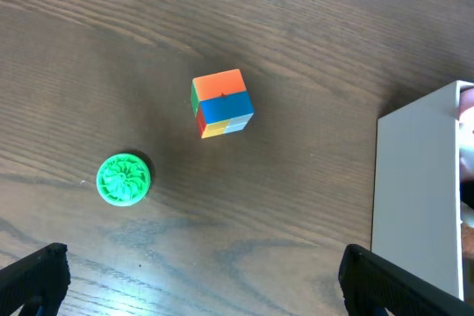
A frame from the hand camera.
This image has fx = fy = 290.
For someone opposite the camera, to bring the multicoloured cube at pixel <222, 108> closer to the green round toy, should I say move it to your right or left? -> right
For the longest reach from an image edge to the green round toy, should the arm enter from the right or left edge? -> right
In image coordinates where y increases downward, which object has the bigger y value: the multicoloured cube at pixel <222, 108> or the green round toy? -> the green round toy
